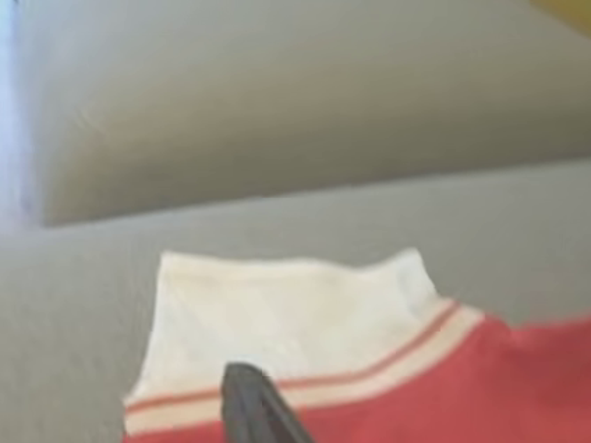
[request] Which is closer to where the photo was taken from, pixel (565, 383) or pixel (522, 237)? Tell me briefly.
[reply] Between pixel (565, 383) and pixel (522, 237), the one closer to the camera is pixel (565, 383).
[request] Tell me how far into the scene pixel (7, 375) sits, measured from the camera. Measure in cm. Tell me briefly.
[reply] In camera coordinates, pixel (7, 375) has a depth of 28.9 centimeters.
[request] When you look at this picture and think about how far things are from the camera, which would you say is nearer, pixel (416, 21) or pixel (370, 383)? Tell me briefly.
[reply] Looking at pixel (416, 21) and pixel (370, 383), what sits nearer the lens is pixel (370, 383).
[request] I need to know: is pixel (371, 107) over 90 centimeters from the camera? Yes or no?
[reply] no
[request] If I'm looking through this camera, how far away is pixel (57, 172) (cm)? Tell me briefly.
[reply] The depth of pixel (57, 172) is 62.0 centimeters.
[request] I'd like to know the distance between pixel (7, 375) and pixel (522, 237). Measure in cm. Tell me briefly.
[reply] The straight-line distance between pixel (7, 375) and pixel (522, 237) is 28.8 centimeters.
